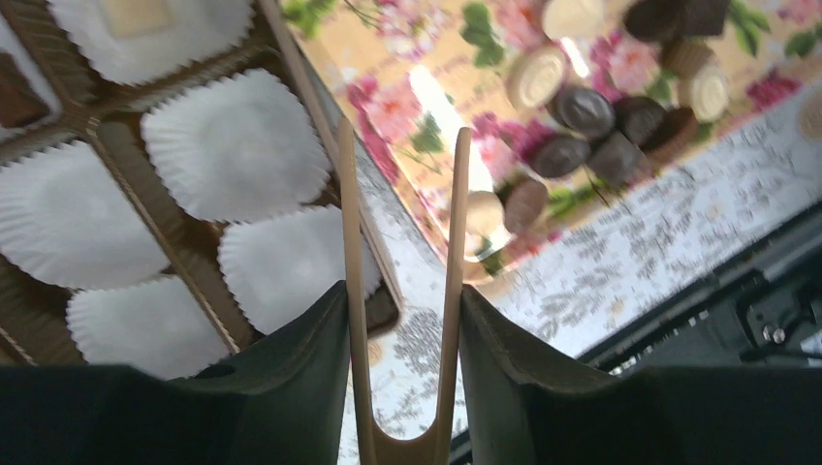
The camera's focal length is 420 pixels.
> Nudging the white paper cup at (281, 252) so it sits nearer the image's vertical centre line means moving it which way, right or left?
Right.
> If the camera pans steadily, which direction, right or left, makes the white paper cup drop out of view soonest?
Right.
